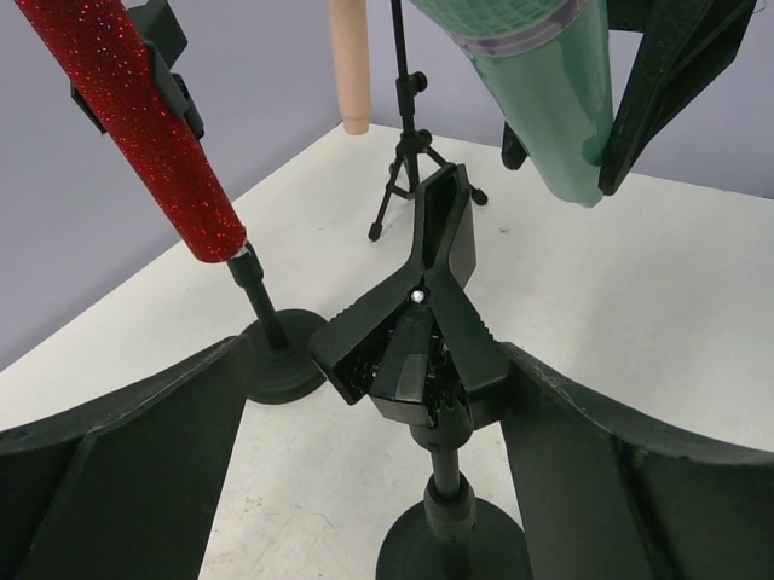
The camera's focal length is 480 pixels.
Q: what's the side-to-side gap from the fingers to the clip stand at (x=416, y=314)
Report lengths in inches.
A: right by 0.6 inches
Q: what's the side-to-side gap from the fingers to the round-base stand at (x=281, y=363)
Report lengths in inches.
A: left by 3.7 inches
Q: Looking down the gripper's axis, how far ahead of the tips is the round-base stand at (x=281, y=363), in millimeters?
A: 152 millimeters
